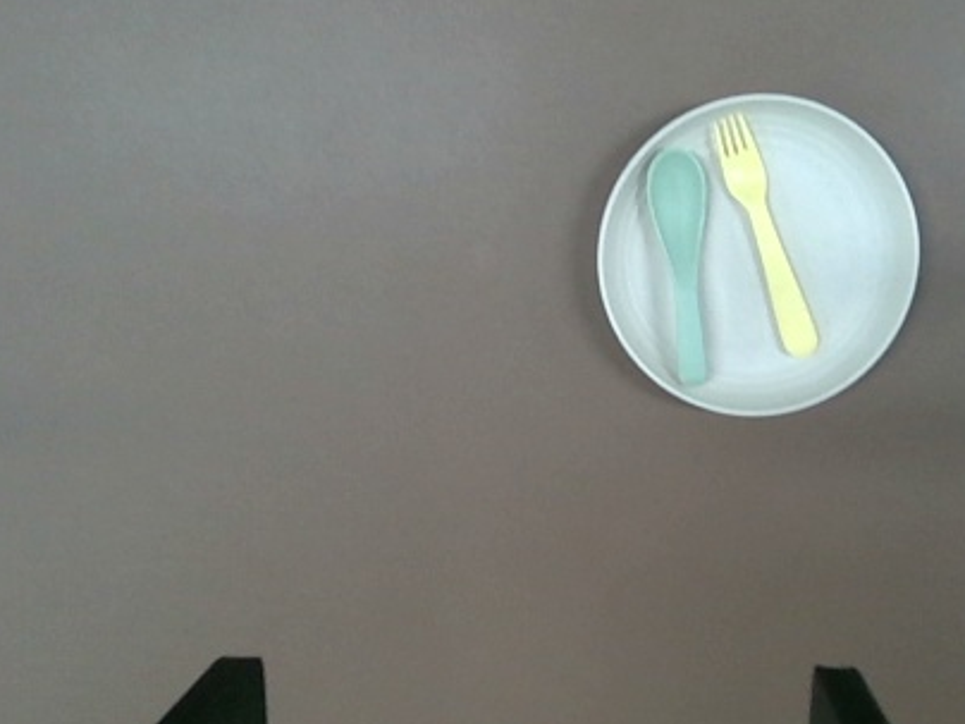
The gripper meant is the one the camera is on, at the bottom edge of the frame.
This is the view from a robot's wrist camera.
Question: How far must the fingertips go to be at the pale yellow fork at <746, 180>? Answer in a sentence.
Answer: The Euclidean distance from the gripper fingertips to the pale yellow fork at <746, 180> is 43.8 cm.

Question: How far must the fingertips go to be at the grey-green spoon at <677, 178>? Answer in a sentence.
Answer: The Euclidean distance from the gripper fingertips to the grey-green spoon at <677, 178> is 42.5 cm.

